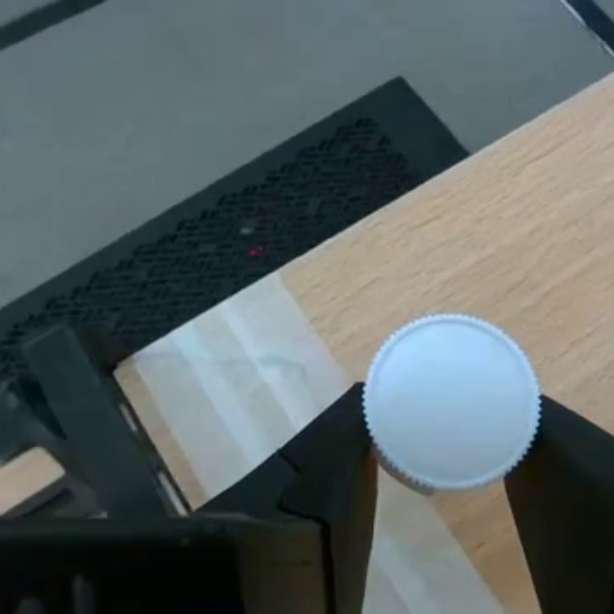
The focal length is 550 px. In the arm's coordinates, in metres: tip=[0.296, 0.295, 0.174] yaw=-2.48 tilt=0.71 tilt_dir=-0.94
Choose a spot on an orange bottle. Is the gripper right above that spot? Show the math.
Orange bottle: at (451, 405)
Spot straight below the gripper: (436, 408)
Error right in the picture ≈ -0.001 m
Error up in the picture ≈ -0.004 m
Picture right, in the arm's axes = (cos(yaw), sin(yaw)) = (cos(-2.48), sin(-2.48)) = (-0.789, -0.614)
Picture up, in the arm's axes = (-sin(yaw), cos(yaw)) = (0.614, -0.789)
Move = error right × picture right + error up × picture up = -0.001 × (-0.789, -0.614) + (-0.004) × (0.614, -0.789) = (-0.002, 0.004) m
New position = tip + move = (0.296, 0.295) + (-0.002, 0.004) = (0.294, 0.299) m
Distance to move = √((-0.002)² + 0.004²) = 0.004 m
Lined up (within 0.02 m)? 0.004 < 0.02, so yes
